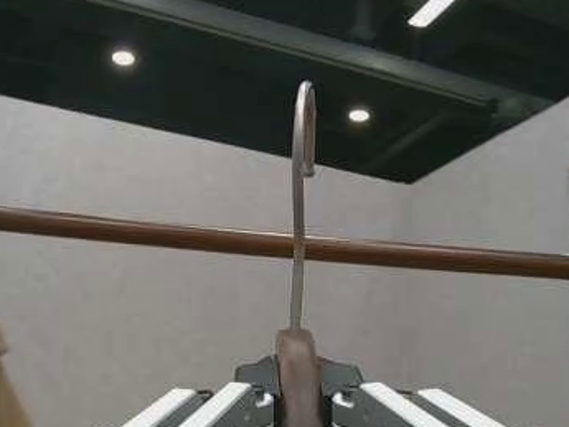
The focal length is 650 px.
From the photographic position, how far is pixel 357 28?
4291 mm

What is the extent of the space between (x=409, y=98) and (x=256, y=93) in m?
1.22

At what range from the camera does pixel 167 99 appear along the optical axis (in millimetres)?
4256

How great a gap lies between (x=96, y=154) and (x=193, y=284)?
1.848ft

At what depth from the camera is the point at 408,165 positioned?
5900mm

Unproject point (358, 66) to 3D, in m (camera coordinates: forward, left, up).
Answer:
(4.150, -0.470, 0.936)

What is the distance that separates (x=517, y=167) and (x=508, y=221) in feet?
0.56

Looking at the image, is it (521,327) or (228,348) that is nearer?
(521,327)

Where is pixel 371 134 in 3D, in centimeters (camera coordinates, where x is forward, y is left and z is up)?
(569.5, -76.0, 69.3)

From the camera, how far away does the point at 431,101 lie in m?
4.80

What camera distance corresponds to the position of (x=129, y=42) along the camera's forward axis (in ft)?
14.61

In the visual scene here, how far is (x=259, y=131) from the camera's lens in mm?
4686

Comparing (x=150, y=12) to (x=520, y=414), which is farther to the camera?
(x=150, y=12)

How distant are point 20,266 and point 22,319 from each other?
0.559ft

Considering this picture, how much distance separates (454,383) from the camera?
2.08 meters

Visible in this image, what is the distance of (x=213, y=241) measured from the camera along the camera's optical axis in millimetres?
598
